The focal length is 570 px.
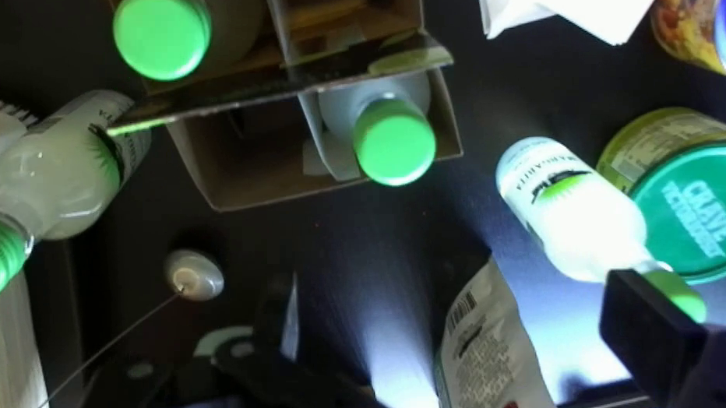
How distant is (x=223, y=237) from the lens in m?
0.38

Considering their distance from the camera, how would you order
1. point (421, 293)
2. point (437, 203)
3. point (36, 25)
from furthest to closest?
point (421, 293)
point (437, 203)
point (36, 25)

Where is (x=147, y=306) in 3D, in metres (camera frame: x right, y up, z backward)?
(-0.152, -0.072, -0.395)

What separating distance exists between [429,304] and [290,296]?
0.29m

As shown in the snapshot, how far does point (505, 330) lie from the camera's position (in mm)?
332

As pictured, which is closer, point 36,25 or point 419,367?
point 36,25

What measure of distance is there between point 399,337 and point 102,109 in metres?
0.26

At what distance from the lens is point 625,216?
272 millimetres

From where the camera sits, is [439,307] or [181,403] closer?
[181,403]

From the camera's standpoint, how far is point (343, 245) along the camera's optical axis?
388 mm

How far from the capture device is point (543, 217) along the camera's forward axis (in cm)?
29.8

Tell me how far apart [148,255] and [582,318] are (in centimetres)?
31.8

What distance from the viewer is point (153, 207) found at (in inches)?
14.38

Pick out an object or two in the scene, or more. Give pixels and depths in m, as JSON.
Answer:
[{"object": "green-lidded tub", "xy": [712, 213], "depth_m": 0.323}, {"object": "pouch", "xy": [486, 346], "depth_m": 0.344}]

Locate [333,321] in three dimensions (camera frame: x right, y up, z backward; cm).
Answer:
(-2.2, -8.6, -41.4)

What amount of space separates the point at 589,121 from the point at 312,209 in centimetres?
18.4

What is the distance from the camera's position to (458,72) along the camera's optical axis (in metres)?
0.35

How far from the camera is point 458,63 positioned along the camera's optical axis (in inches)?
13.53
